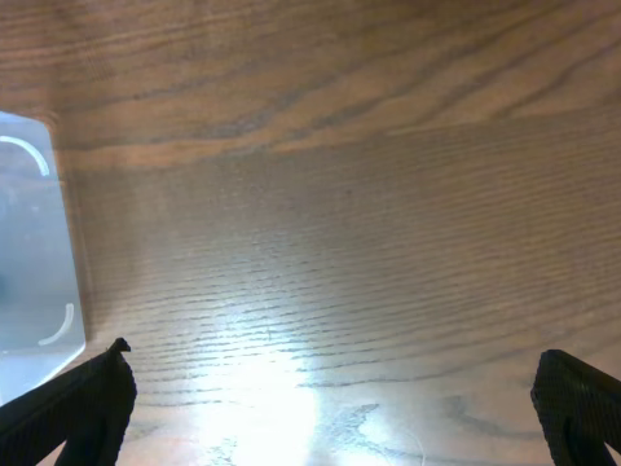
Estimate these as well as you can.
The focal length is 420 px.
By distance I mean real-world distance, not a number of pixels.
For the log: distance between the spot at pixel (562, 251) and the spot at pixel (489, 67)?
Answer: It's about 0.125 m.
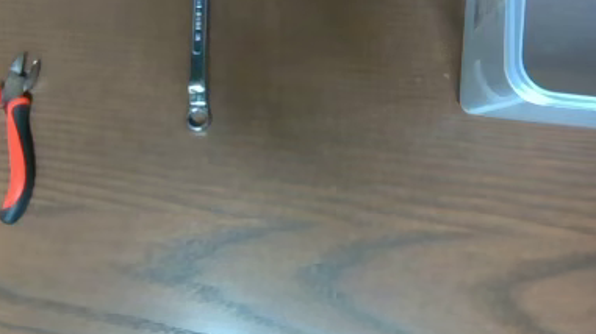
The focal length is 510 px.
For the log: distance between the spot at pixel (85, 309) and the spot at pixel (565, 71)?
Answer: It's about 0.340 m.
